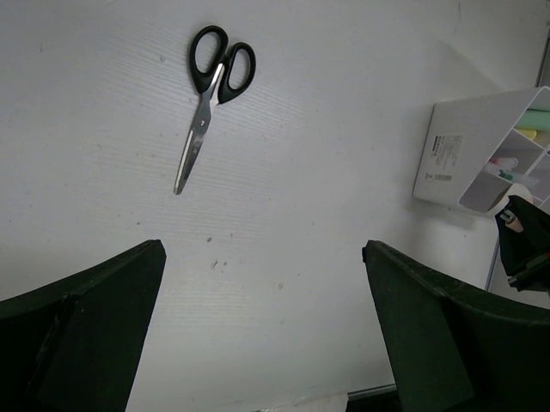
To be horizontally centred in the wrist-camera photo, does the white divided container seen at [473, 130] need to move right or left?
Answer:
left
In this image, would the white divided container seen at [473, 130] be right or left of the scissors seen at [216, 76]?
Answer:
right
